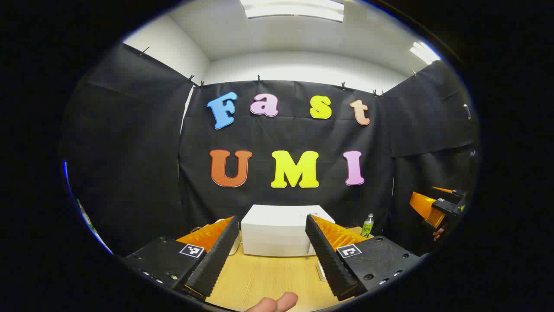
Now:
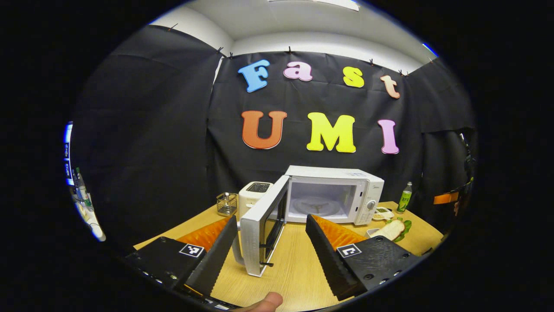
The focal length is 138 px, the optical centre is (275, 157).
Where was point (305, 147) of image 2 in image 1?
[270, 185]
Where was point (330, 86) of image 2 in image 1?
[295, 120]
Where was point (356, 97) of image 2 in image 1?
[322, 130]
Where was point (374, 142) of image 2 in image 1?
[338, 174]
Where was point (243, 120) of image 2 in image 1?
[212, 159]
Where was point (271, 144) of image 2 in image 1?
[238, 183]
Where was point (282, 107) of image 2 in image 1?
[248, 145]
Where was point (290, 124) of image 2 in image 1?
[255, 163]
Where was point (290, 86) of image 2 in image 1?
[256, 122]
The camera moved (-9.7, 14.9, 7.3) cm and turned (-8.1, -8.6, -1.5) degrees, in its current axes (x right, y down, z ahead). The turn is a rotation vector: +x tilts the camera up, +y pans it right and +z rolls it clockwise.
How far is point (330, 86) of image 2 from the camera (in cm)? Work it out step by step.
Match in image 1: (295, 120)
Lens distortion: too large to triangulate
Estimated depth ≈ 81.9 cm
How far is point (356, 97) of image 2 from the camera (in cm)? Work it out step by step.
Match in image 1: (322, 130)
Lens distortion: too large to triangulate
Estimated depth ≈ 79.5 cm
